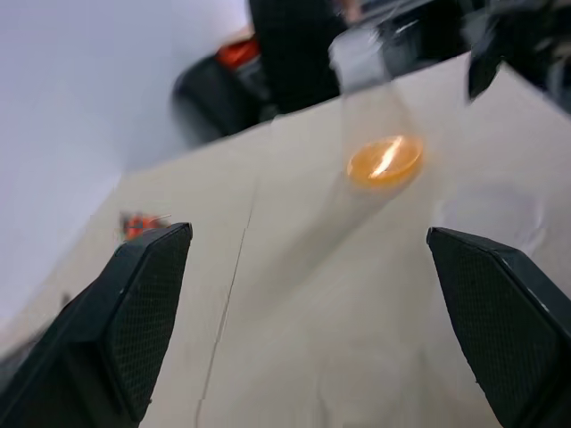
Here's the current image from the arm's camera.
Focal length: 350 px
Does the point at [302, 330] lie beyond 7 inches of the camera? Return a boolean.
Answer:
true
Does the point at [167, 103] lie beyond 70 inches of the camera? Return a boolean.
Answer:
false
Does the point at [72, 263] lie beyond 18 inches of the camera? Return a boolean.
Answer:
true
Does the point at [435, 166] lie beyond 8 inches of the camera? Return a boolean.
Answer:
true
Does the point at [537, 284] lie beyond 4.3 inches of the camera? Return a boolean.
Answer:
false
Does the point at [300, 412] lie beyond 5 inches of the camera? Return a boolean.
Answer:
true
